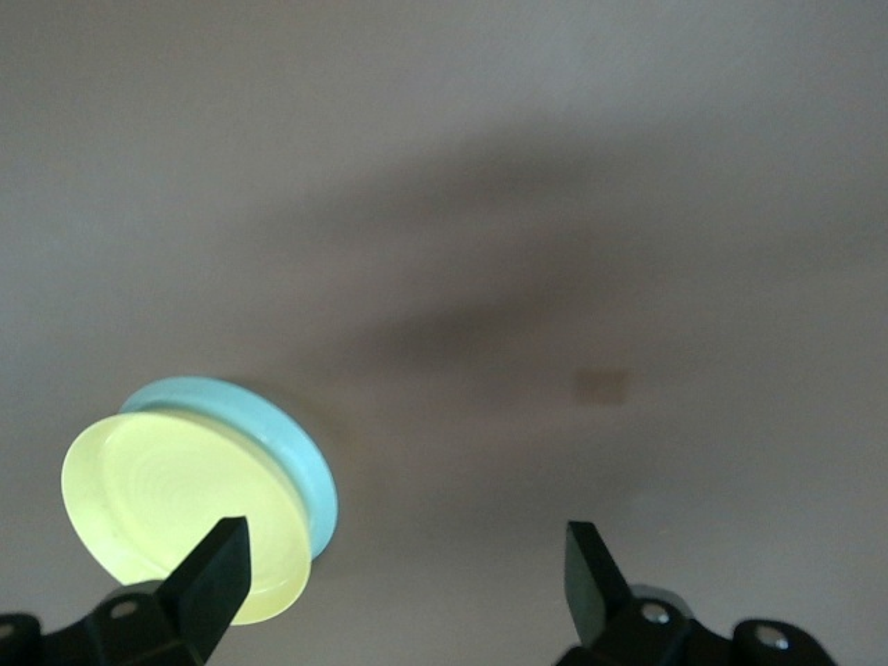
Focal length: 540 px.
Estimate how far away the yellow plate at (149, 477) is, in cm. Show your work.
True size ~ 17.5 cm
Edges: (65, 465), (310, 552)
Size in pixels = sqrt((310 - 65)**2 + (552 - 465)**2) = 260 px
Distance = focal length * true size / size in pixels = 540 * 17.5 / 260 = 36.3 cm
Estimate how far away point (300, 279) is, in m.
0.327
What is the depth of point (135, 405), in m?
0.379
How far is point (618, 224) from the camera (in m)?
0.281
